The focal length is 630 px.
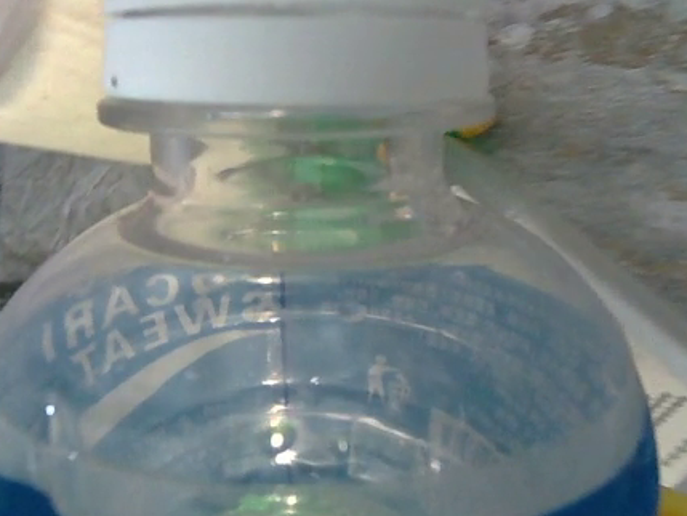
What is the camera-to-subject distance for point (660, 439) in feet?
0.65

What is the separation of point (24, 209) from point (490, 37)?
0.53 meters

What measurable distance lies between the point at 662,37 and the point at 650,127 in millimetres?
38

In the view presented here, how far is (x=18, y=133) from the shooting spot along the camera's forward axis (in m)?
0.30

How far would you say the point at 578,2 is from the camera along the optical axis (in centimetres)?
28.9

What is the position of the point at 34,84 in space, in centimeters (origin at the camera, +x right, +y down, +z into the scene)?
(-14.4, -8.1, 27.9)

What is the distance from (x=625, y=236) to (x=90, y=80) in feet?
0.84

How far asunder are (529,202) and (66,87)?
8.88 inches

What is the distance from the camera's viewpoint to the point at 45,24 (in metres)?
0.26

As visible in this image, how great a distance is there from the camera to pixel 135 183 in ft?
1.67

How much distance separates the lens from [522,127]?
30.0 centimetres

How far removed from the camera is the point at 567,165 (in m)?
0.28

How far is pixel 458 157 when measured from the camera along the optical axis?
11.07 inches

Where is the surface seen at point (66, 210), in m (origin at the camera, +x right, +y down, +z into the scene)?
(-0.267, -0.045, 0.583)

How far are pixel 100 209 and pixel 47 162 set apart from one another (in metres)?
0.13

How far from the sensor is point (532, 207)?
11.27 inches

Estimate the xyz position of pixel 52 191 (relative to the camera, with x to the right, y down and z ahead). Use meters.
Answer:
(-0.294, -0.067, 0.607)
